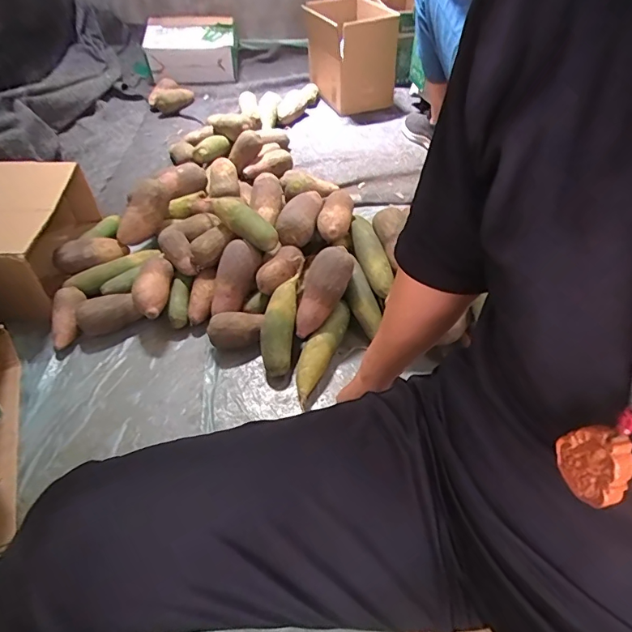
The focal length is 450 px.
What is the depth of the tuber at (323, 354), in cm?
83.0
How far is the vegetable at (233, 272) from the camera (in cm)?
90.1
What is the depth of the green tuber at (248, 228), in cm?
92.0
